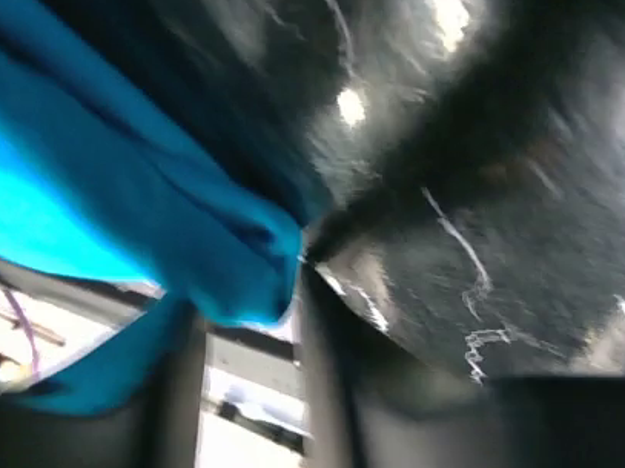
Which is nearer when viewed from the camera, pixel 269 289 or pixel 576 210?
pixel 576 210

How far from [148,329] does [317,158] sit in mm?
39

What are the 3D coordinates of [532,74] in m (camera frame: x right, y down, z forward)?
(0.022, -0.016, 0.062)

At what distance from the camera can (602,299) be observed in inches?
4.12

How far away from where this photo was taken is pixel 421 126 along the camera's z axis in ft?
0.254

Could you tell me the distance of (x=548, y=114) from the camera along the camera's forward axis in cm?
6.7

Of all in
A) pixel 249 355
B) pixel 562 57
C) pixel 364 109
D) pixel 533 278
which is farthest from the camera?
pixel 249 355

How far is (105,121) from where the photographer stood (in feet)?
0.296

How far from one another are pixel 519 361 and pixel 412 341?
3.2 centimetres

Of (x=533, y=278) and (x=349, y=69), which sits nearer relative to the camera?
(x=349, y=69)

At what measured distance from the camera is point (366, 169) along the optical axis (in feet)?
0.305

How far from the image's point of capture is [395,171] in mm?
90

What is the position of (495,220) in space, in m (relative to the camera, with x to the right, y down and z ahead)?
(0.027, -0.002, 0.093)

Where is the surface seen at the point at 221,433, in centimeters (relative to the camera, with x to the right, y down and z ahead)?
(-16.0, 34.8, 106.4)

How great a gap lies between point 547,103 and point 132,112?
0.191 ft

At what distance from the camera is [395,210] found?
0.103m

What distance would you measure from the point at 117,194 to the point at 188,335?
0.99 inches

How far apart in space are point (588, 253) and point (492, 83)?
3.9cm

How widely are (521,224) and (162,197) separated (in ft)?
0.186

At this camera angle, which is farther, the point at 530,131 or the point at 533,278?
the point at 533,278

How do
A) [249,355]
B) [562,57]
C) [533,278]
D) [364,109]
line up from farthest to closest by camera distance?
1. [249,355]
2. [533,278]
3. [364,109]
4. [562,57]

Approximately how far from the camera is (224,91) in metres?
0.087

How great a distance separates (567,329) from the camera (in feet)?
0.402
